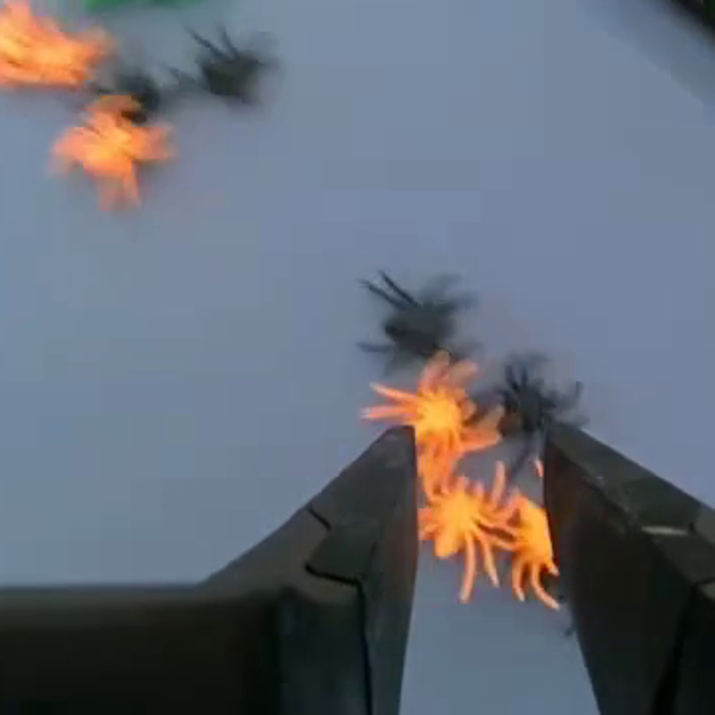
To center on the orange spider at pixel column 34, row 56, the arm must translate left.
In the pointing direction, the distance still to close between the jaws and the tiny black spider at pixel column 420, row 326 is three inches.
Ignoring sideways offset, the orange spider at pixel column 34, row 56 is ahead of the fingertips along the gripper's pointing direction by five inches.
